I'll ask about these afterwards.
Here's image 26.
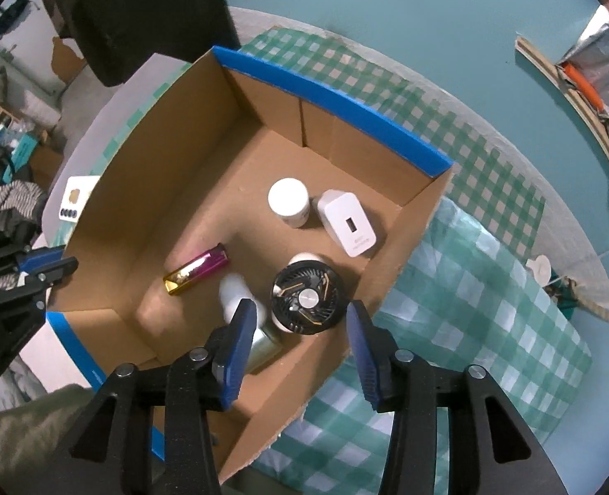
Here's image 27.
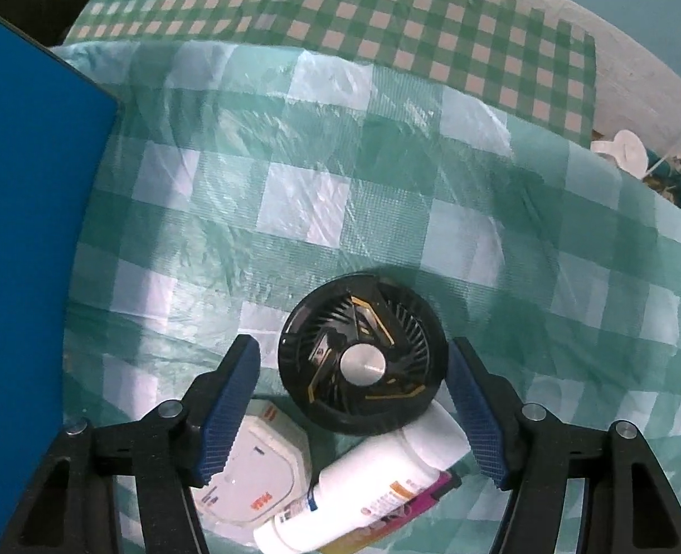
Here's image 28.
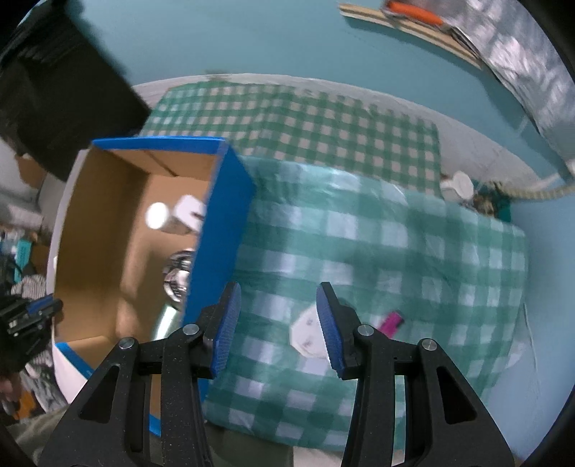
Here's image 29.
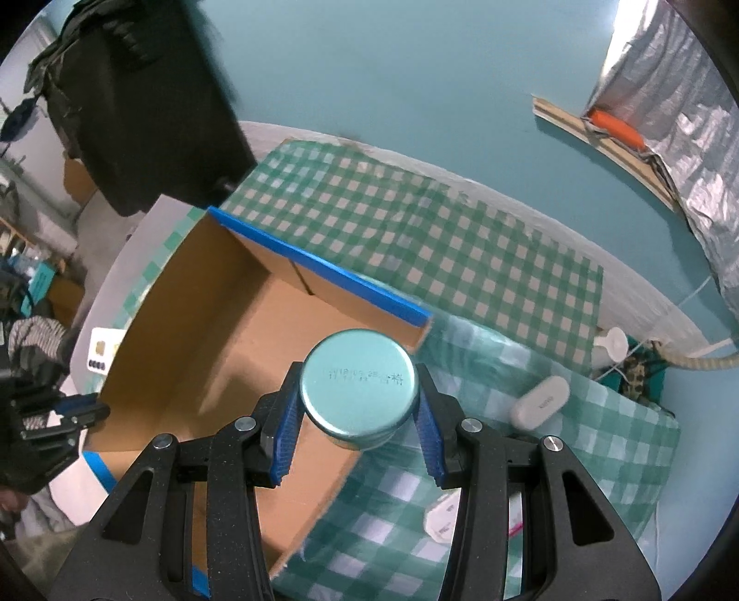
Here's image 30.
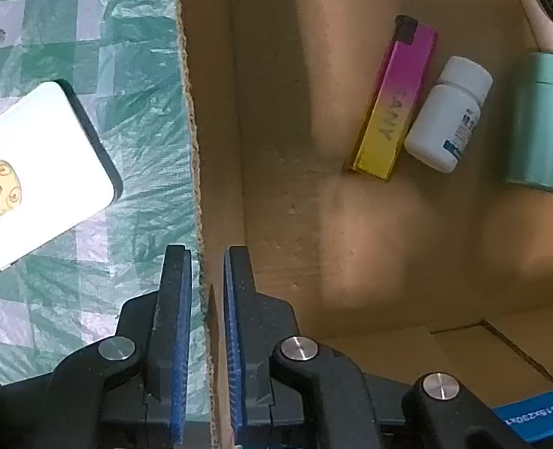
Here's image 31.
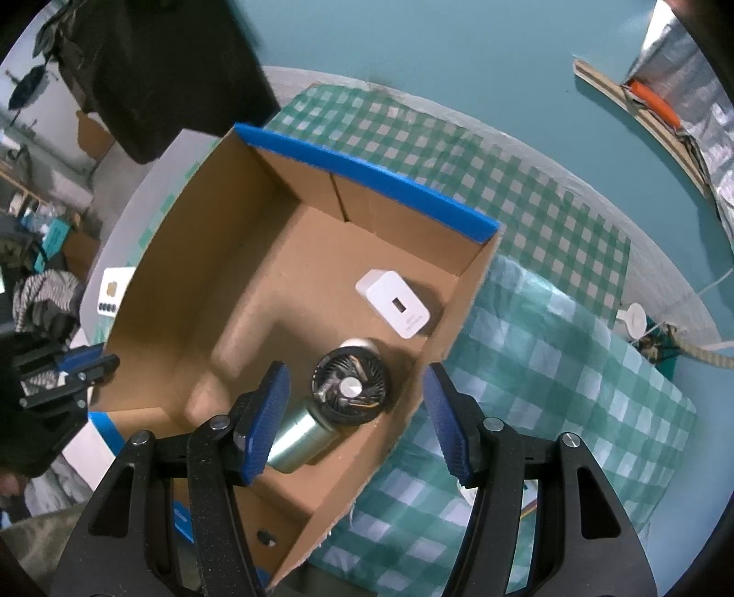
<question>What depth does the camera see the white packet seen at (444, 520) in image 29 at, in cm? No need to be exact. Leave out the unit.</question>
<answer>20</answer>
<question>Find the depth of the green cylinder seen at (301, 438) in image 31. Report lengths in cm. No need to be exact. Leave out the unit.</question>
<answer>20</answer>
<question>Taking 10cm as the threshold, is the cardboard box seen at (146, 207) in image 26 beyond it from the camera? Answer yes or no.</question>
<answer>yes</answer>
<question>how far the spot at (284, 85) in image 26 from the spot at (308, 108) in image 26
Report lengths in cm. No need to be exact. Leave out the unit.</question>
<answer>3</answer>
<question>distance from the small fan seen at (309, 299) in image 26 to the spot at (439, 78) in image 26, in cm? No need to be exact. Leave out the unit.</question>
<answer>73</answer>
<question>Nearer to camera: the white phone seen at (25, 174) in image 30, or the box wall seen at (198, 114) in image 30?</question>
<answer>box wall</answer>
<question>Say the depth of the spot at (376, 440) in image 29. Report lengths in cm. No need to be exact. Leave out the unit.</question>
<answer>9</answer>
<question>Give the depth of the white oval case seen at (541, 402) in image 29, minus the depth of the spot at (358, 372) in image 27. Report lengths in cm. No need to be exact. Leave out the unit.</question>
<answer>11</answer>
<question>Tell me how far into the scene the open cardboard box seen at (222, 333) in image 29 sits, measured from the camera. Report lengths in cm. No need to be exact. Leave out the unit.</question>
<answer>30</answer>
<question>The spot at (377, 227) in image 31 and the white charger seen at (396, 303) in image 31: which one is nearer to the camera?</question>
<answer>white charger seen at (396, 303) in image 31</answer>
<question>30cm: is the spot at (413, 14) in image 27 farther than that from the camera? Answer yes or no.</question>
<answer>yes</answer>
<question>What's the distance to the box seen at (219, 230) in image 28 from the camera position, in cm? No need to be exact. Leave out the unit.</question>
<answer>19</answer>
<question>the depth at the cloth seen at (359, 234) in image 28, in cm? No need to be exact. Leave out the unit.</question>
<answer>25</answer>
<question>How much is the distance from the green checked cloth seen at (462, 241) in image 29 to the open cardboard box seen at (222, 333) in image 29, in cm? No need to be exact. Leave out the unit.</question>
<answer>60</answer>
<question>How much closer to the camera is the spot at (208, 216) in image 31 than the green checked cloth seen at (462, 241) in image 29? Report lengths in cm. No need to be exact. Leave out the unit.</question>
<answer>46</answer>
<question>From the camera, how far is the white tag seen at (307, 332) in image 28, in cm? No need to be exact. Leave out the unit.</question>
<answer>22</answer>
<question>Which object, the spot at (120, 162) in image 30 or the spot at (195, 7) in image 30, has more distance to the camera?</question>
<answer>spot at (120, 162) in image 30</answer>
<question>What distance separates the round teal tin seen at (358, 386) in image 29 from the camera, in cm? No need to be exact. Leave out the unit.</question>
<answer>10</answer>
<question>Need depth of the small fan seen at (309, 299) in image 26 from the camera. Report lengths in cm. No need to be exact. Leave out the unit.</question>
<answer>19</answer>
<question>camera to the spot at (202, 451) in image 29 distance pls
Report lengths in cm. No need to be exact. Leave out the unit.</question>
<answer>7</answer>
